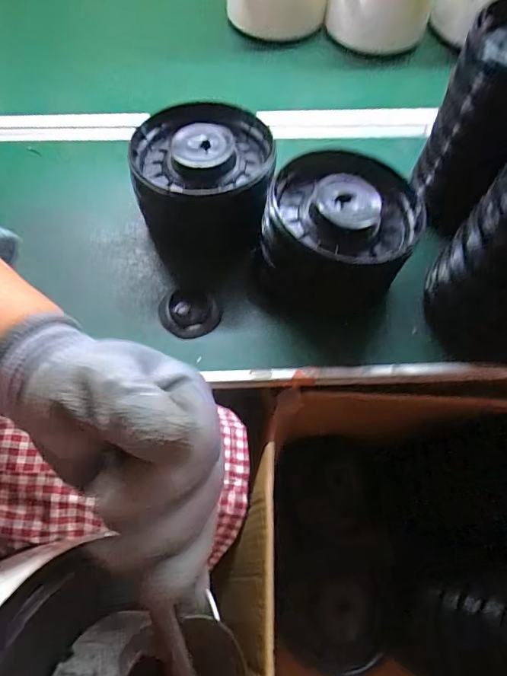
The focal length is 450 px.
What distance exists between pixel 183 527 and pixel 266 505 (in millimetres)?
269

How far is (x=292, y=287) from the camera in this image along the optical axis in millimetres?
449

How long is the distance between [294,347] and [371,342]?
0.258 ft

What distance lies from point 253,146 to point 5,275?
0.303 m

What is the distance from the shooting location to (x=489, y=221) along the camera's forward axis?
1.301 feet

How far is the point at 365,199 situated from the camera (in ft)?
1.311

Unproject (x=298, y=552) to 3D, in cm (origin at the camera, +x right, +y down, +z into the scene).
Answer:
(6.0, 28.4, 59.4)

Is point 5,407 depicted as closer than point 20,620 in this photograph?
No

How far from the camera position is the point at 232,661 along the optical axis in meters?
0.211

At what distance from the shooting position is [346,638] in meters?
0.533

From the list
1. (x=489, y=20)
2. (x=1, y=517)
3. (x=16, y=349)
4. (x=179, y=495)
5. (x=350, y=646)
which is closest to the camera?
(x=179, y=495)

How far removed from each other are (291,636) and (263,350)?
367mm

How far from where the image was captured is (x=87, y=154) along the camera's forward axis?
1.855 feet

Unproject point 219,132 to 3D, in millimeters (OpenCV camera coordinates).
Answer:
(-33, -201, 437)

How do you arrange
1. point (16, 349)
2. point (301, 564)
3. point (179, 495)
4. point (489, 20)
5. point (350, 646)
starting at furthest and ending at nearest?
1. point (301, 564)
2. point (350, 646)
3. point (489, 20)
4. point (16, 349)
5. point (179, 495)

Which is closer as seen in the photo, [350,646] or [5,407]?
[5,407]

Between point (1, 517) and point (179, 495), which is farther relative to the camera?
point (1, 517)

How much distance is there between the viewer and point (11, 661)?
19.6cm

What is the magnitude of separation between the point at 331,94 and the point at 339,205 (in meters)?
0.342

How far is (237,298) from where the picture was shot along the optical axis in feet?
1.487

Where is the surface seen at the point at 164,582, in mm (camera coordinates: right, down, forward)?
(-34, 93, 171)

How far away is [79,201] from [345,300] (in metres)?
0.378

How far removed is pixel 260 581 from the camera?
1.309 ft
